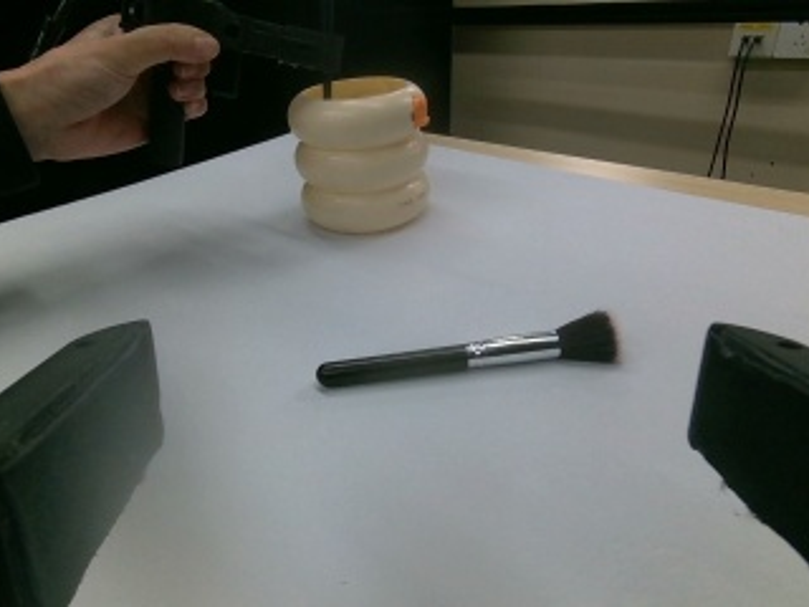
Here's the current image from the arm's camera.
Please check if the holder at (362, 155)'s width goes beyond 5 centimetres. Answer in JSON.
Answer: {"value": true}
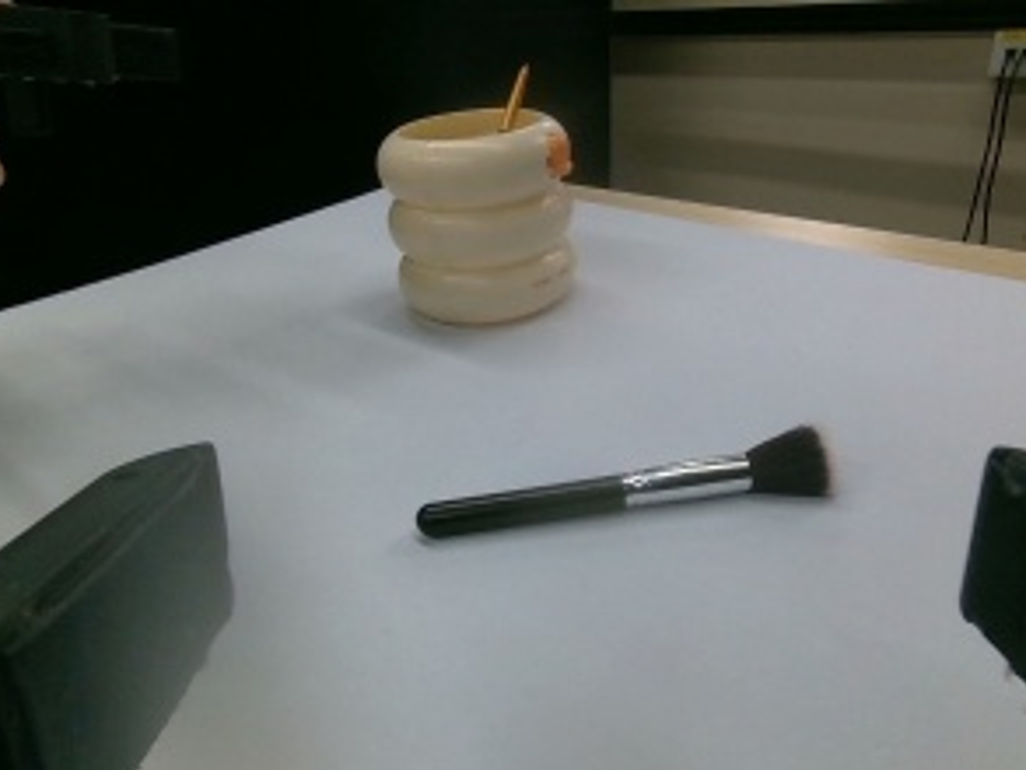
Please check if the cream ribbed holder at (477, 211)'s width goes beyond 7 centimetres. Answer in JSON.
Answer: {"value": true}
